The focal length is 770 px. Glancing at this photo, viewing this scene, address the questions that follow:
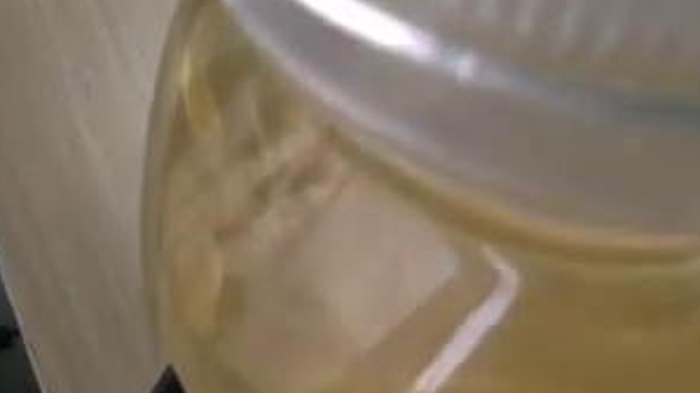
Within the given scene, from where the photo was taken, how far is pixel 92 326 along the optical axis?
14.80 inches

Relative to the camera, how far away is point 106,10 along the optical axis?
0.449 metres

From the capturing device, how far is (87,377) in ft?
1.201

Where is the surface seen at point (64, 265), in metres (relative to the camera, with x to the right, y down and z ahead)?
(-0.135, 0.034, 0.383)

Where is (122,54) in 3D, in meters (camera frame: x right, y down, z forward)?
(-0.122, -0.076, 0.441)

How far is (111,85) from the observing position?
0.431 meters

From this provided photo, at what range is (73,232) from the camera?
15.41 inches

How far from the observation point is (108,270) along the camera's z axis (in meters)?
0.389

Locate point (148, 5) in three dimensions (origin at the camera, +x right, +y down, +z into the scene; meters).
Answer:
(-0.112, -0.108, 0.460)

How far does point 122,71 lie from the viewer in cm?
43.6

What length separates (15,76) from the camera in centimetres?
41.5

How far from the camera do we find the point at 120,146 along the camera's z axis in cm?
41.8
